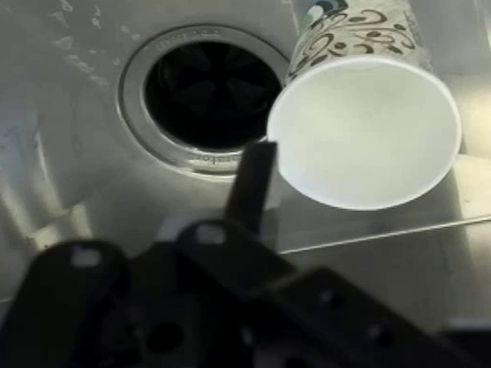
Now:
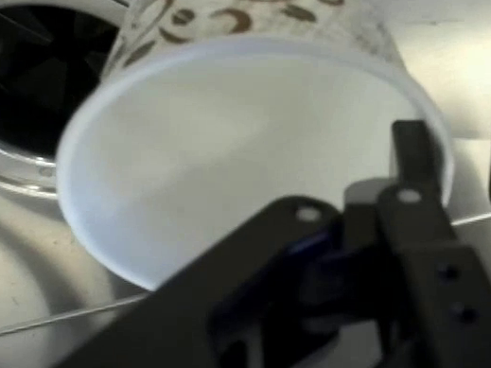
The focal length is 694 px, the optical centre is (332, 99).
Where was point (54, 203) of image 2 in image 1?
[192, 180]
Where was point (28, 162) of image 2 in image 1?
[181, 148]
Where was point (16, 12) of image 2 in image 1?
[196, 49]
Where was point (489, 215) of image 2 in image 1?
[490, 219]
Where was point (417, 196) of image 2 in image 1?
on the gripper
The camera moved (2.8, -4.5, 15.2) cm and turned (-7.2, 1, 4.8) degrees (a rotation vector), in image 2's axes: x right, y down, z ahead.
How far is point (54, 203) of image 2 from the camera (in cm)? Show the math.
In image 1: (192, 180)
Lens distortion: small
Corrected for the turn = (192, 180) rotated by (7.2, -1, -4.8) degrees = (184, 105)
Parallax in x = 184 - 54 = 130 px
Pixels from centre = 184 - 332 = -148 px
Depth = (focal length * move right - pixels from centre * move ahead) / parallax = (694 * 2.8 - (-148) * 15.2) / 130 = (1943.2 - (-2249.6)) / 130 = 4192.8 / 130 = 32.3 cm
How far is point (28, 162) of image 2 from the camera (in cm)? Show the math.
In image 1: (181, 148)
Lens distortion: small
Corrected for the turn = (181, 148) rotated by (7.2, -1, -4.8) degrees = (170, 74)
Parallax in x = 170 - 28 = 142 px
Pixels from centre = 170 - 332 = -162 px
Depth = (focal length * move right - pixels from centre * move ahead) / parallax = (694 * 2.8 - (-162) * 15.2) / 142 = (1943.2 - (-2462.4)) / 142 = 4405.6 / 142 = 31.0 cm
